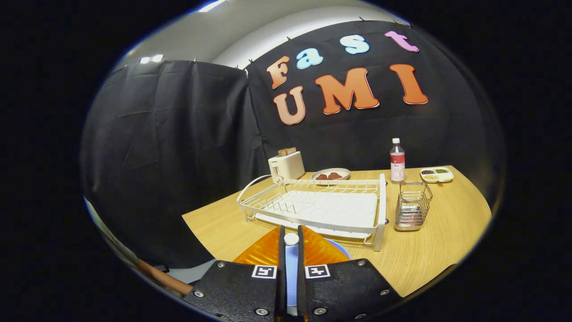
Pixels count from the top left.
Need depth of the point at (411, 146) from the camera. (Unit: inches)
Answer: 22.6 in.
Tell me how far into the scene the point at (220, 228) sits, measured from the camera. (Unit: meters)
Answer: 0.438 m.
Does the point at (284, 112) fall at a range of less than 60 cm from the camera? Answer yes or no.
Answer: No.
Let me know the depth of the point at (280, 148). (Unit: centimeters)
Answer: 114.5 cm.
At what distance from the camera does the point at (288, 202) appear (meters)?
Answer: 0.518 m.
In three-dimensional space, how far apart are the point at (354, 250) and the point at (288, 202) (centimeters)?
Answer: 32.6 cm.
